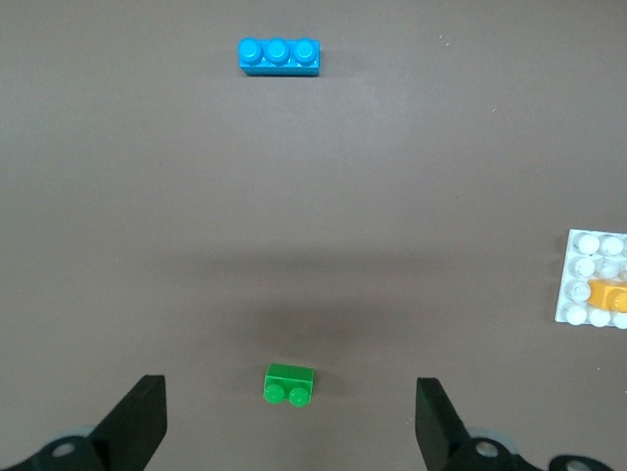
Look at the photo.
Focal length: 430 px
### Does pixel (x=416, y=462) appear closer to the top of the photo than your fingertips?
no

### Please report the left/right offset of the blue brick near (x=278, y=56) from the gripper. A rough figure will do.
left 38 mm

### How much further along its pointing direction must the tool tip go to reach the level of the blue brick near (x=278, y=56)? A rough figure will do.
342 mm

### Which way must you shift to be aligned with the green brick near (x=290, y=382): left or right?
left

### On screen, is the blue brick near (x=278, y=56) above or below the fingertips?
above

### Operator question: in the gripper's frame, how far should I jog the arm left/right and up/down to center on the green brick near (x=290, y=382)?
left 28 mm, then down 175 mm

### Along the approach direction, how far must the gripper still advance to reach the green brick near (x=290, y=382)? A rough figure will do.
372 mm

